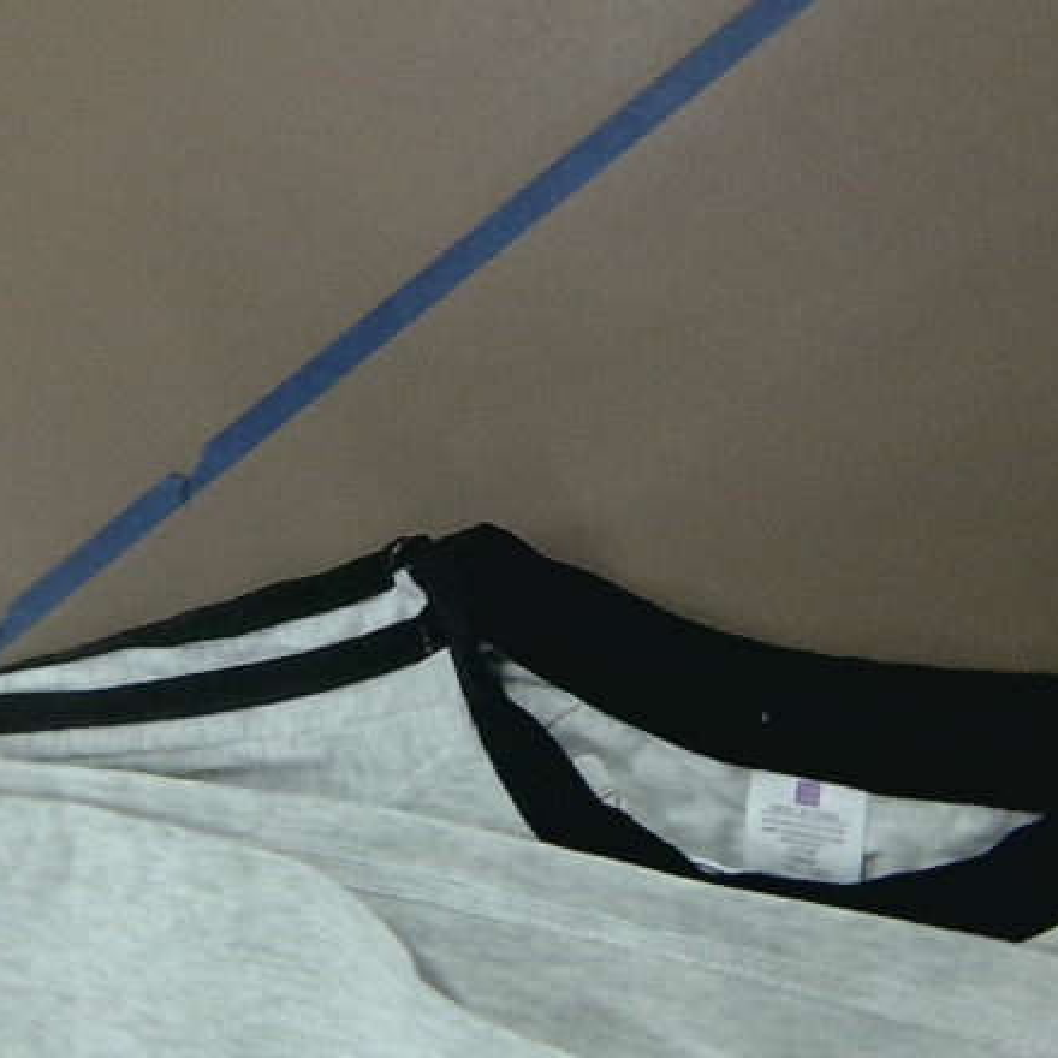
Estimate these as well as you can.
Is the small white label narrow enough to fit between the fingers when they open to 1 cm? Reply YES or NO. NO
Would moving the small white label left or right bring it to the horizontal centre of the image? left
